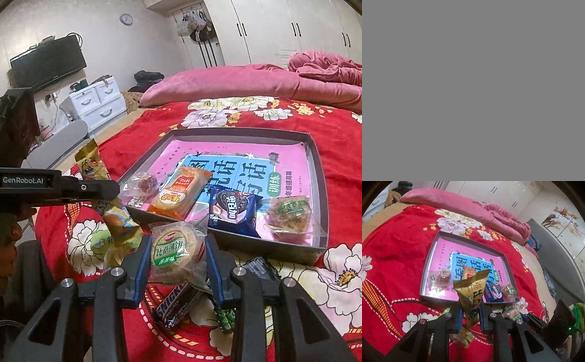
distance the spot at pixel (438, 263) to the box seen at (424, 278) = 6 centimeters
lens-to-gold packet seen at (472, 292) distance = 8 centimeters
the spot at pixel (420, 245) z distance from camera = 21 centimeters
